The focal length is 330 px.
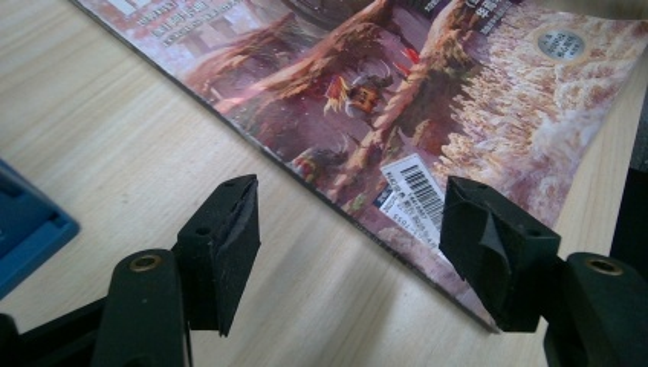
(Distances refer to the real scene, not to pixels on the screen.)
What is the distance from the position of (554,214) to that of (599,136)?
0.216 ft

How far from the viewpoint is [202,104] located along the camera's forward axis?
147 millimetres

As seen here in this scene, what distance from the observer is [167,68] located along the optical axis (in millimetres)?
150

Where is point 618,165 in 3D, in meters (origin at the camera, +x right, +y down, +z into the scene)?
(0.148, -0.009, 0.166)

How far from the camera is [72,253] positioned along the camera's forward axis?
0.114 m

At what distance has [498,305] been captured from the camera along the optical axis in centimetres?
7.4

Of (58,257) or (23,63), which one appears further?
(23,63)

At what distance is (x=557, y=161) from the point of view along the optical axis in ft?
0.514

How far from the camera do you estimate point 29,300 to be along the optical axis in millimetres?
107

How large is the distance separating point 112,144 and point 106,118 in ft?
0.045

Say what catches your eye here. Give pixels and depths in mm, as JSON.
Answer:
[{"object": "white barcode label", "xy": [416, 190], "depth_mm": 136}]

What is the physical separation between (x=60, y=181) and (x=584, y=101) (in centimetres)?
25.2

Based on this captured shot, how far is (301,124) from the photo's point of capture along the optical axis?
14.2cm

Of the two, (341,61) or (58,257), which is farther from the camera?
(341,61)

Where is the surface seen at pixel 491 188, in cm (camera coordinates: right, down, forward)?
(4.5, 0.1, 8.9)

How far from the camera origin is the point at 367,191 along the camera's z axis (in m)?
0.132

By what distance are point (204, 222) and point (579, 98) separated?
0.206 metres

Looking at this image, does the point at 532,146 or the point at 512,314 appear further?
the point at 532,146
